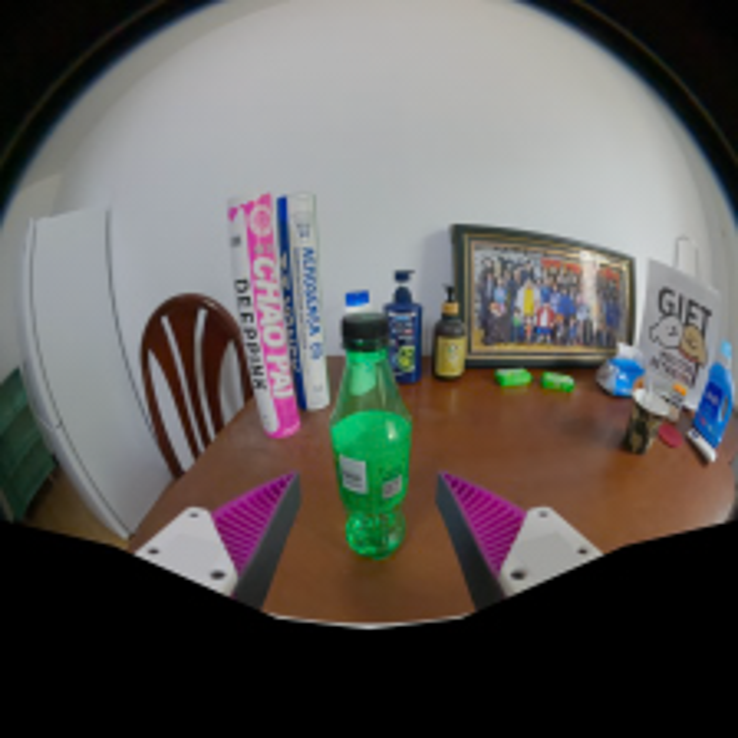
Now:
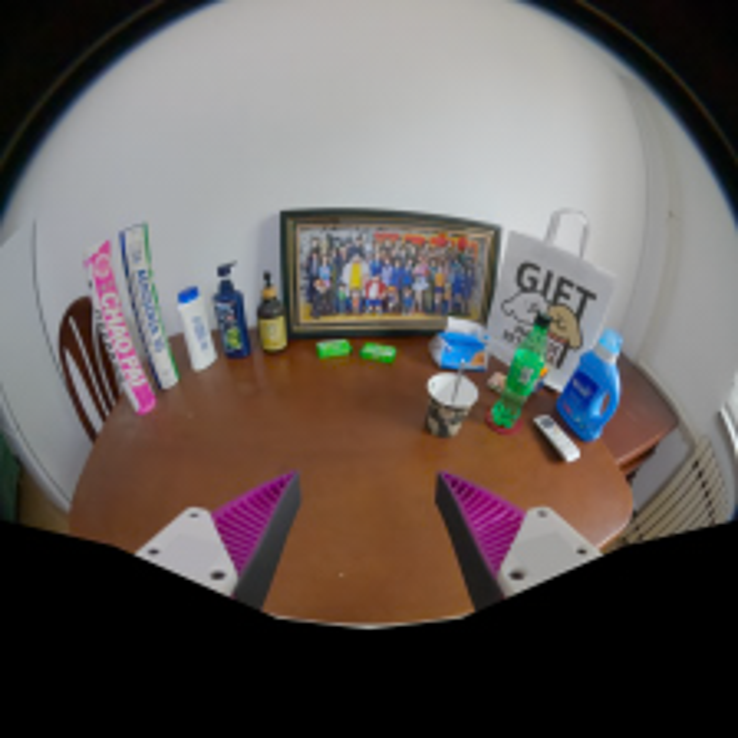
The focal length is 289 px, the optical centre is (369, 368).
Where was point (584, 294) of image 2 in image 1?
[705, 313]
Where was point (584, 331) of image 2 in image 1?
[708, 347]
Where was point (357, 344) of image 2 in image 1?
[536, 373]
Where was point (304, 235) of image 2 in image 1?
[477, 254]
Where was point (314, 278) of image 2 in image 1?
[489, 301]
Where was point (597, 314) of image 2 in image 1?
[714, 330]
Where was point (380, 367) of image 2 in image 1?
[560, 396]
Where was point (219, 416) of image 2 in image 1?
hidden
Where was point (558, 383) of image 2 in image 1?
[693, 403]
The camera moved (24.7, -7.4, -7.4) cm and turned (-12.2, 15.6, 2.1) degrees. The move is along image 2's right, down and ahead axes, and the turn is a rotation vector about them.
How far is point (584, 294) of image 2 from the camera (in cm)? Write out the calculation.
Match in image 1: (705, 313)
Lens distortion: too large to triangulate
Estimated depth ≈ 51.0 cm
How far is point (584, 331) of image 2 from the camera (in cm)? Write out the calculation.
Match in image 1: (708, 347)
Lens distortion: too large to triangulate
Estimated depth ≈ 54.0 cm
